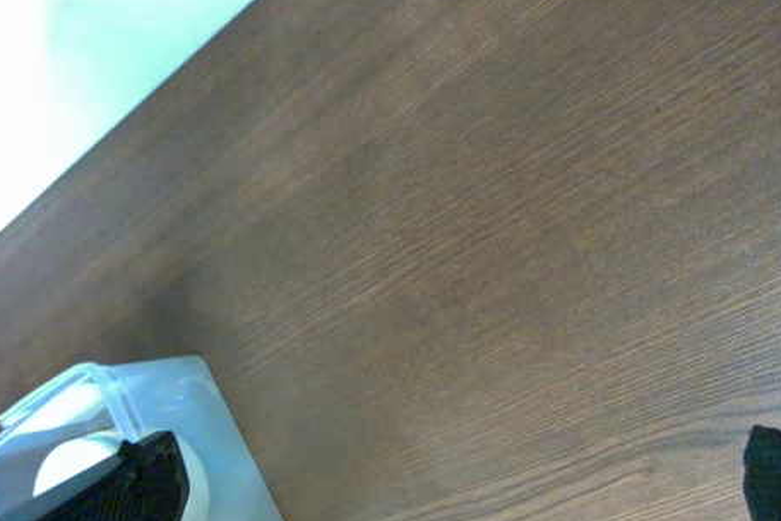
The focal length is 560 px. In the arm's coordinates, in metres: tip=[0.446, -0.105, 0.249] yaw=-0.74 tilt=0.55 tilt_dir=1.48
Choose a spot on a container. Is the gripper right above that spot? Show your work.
Container: at (132, 412)
Spot straight below the gripper: (602, 316)
Gap right in the image ~ -0.286 m
Gap up in the image ~ -0.066 m
Image right, in the arm's axes = (cos(yaw), sin(yaw)) = (cos(-0.74), sin(-0.74)) = (0.738, -0.674)
Image up, in the arm's axes = (-sin(yaw), cos(yaw)) = (0.674, 0.738)
Move = gap right * image right + gap up * image up = -0.286 * (0.738, -0.674) + (-0.066) * (0.674, 0.738) = (-0.256, 0.144) m
Goal = tip + move = (0.446, -0.105) + (-0.256, 0.144) = (0.190, 0.039) m
Length of the move = sqrt((-0.256)**2 + 0.144**2) = 0.294 m
Lined up (within 0.02 m)? 0.294 >= 0.02, so no
